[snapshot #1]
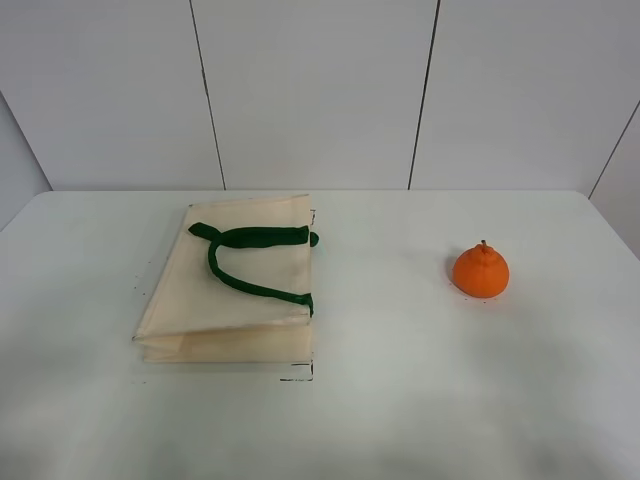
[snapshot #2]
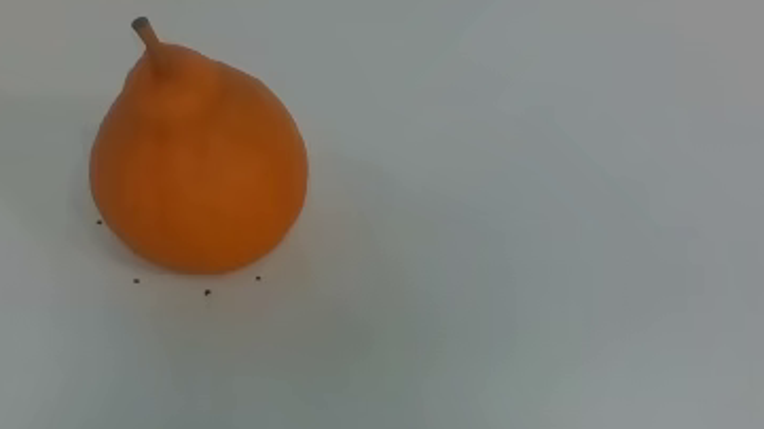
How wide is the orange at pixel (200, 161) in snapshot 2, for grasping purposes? A grasp on the orange at pixel (200, 161) in snapshot 2 requires a jaw opening of about 0.080 meters.
